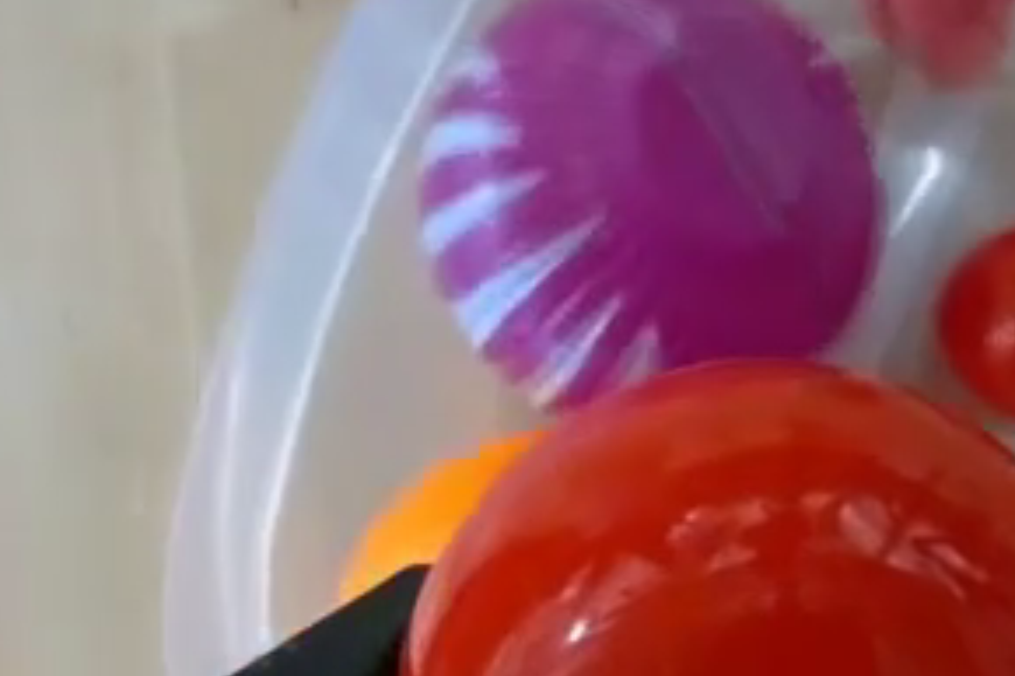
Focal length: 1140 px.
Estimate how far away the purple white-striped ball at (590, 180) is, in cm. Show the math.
Real span ≈ 4.9 cm
Opposite edges: (420, 217), (861, 122)
Span in pixels = √((861 - 420)² + (217 - 122)²) = 451 px
Depth = focal length × real span / span in pixels = 1140 × 4.9 / 451 = 12.4 cm
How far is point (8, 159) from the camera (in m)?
0.175
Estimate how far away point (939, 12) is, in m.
0.133
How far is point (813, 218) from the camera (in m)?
0.121
